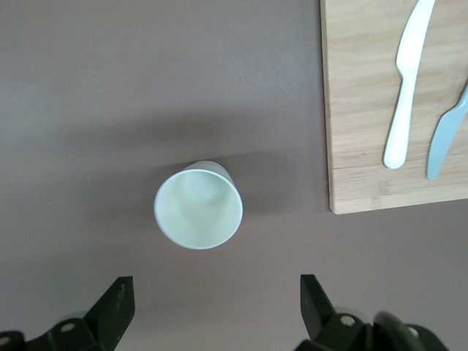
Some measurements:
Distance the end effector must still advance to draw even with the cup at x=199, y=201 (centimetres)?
16.3 centimetres
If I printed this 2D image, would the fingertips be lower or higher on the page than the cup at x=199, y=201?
lower
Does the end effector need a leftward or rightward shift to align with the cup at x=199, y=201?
left
